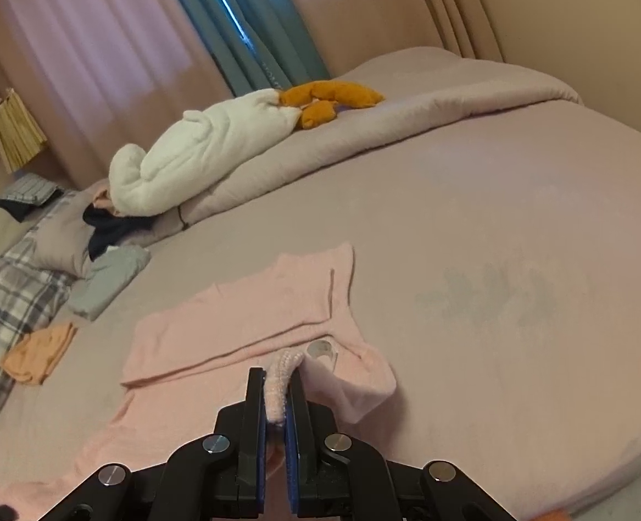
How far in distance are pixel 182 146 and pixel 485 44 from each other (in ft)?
4.84

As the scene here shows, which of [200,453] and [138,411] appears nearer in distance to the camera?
[200,453]

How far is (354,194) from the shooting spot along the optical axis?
620 millimetres

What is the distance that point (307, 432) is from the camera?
0.258 feet

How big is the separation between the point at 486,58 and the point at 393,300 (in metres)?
1.57

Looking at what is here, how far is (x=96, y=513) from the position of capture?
0.135 feet

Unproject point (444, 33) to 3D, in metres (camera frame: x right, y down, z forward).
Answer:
(0.610, -1.054, 1.245)

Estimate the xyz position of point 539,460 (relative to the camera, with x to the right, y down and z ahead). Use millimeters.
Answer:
(169, 139, 179)

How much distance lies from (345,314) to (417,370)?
0.11 m

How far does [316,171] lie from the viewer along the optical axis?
77.8cm

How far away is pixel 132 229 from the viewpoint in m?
0.84

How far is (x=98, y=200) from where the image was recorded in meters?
0.78

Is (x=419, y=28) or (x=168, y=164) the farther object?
(x=419, y=28)

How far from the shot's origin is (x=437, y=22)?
122.4cm

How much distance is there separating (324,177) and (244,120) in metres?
0.28

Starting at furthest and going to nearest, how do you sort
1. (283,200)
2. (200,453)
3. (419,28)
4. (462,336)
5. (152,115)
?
(152,115)
(419,28)
(283,200)
(462,336)
(200,453)

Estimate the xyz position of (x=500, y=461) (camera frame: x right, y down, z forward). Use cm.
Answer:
(14.0, 14.2, 19.4)

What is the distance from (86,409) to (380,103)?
3.107ft

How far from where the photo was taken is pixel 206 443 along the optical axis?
70 millimetres

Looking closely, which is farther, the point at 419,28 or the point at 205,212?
the point at 419,28

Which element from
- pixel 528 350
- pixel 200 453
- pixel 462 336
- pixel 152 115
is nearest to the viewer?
pixel 200 453

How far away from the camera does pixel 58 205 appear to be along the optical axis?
114.6 cm

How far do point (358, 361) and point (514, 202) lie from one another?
1.060ft
